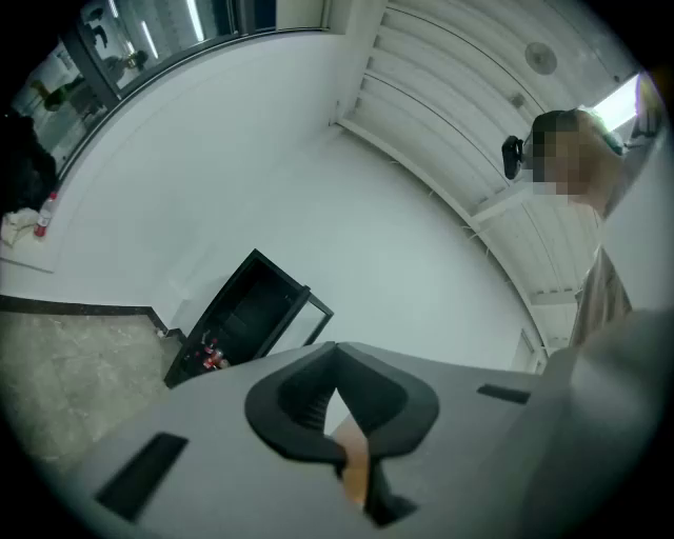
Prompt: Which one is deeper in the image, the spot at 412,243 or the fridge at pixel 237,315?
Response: The spot at 412,243.

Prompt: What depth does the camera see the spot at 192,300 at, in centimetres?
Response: 96.3 centimetres.

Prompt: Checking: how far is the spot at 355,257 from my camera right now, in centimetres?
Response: 130.7 centimetres.

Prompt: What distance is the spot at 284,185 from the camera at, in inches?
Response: 52.2 inches.

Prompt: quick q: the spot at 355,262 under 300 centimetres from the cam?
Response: Yes.

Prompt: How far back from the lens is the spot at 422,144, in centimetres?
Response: 135.5 centimetres.

